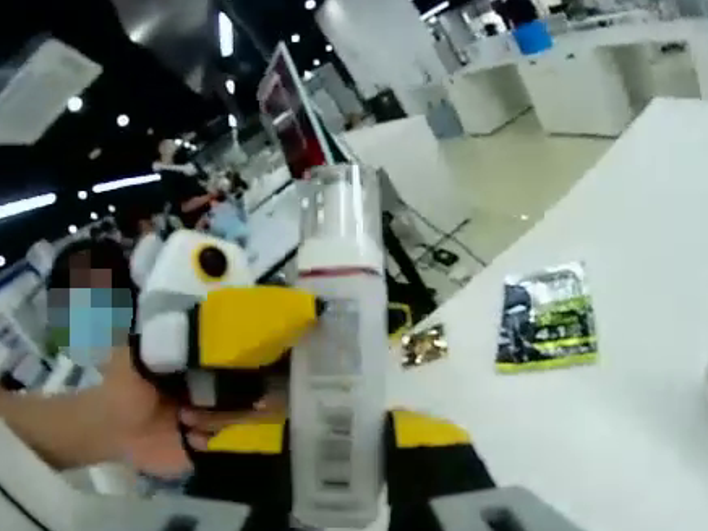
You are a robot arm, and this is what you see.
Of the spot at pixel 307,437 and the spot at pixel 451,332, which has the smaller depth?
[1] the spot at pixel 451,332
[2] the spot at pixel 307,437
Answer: [2]
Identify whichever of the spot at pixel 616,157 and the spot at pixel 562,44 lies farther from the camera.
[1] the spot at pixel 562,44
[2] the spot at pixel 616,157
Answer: [1]
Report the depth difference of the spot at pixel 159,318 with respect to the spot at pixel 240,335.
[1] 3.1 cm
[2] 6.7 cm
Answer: [1]
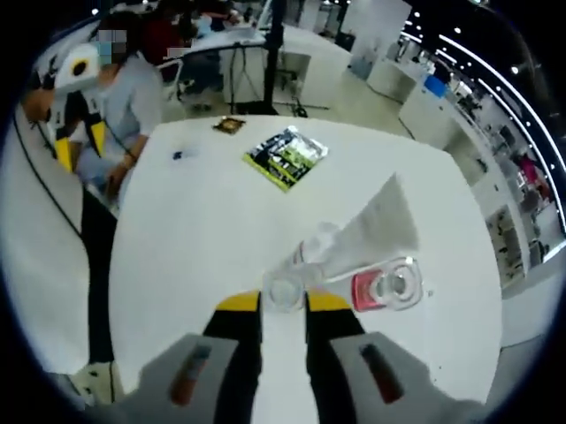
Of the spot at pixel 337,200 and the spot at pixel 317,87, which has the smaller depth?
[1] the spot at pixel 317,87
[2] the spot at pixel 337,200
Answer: [2]
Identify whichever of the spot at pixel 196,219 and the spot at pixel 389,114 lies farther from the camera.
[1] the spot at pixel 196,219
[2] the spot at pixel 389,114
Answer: [2]
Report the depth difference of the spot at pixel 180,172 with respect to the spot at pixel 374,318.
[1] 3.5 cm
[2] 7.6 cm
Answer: [2]
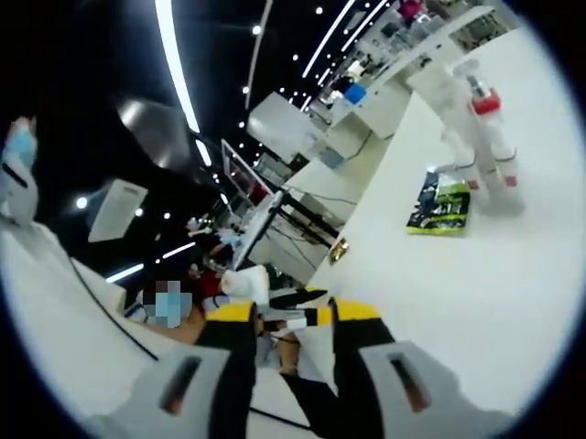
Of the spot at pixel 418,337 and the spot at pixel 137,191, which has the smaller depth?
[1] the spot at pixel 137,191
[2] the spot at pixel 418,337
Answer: [2]
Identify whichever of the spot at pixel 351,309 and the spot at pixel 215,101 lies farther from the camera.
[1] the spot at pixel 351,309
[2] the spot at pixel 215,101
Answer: [2]
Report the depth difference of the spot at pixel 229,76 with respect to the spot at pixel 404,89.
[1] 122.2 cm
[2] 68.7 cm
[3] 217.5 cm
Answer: [2]
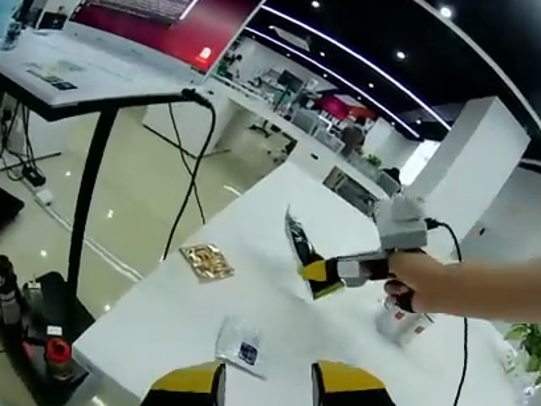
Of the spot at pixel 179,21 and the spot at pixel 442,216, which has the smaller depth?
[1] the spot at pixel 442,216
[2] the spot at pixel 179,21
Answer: [2]
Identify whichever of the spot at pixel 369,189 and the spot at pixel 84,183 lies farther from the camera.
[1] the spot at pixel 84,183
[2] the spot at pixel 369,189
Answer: [2]
